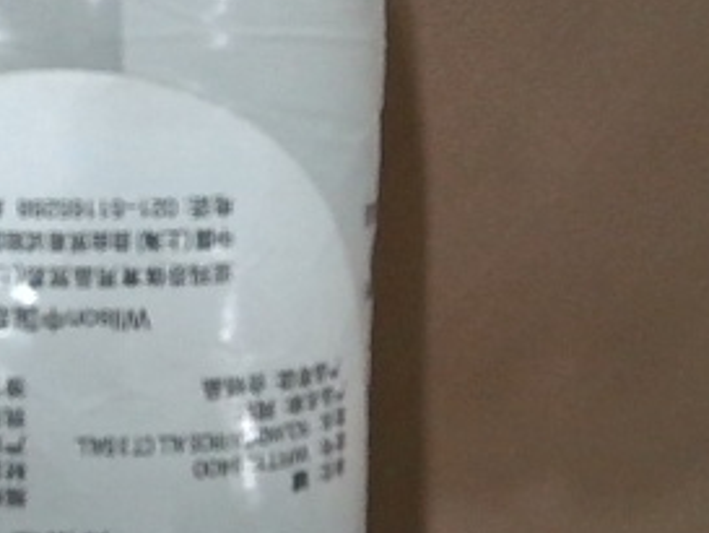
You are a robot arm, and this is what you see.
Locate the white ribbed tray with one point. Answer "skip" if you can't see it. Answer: skip
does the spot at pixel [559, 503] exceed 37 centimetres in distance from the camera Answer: No
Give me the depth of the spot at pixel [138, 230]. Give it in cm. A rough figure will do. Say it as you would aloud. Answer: Nine centimetres
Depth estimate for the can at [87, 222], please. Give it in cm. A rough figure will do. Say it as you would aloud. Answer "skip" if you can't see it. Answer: Nine centimetres
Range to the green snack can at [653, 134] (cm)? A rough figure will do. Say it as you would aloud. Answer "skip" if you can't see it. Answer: skip
